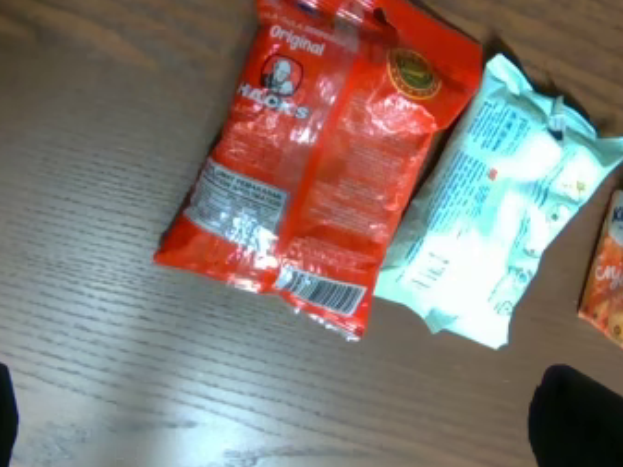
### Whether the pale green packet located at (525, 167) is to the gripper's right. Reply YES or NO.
YES

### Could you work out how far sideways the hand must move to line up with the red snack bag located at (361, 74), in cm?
right: 4.1

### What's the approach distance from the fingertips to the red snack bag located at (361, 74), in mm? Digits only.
184

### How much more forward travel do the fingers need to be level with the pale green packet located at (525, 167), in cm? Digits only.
18.8

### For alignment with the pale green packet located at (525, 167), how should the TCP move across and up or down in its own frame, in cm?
right: 12.2 / down: 4.5

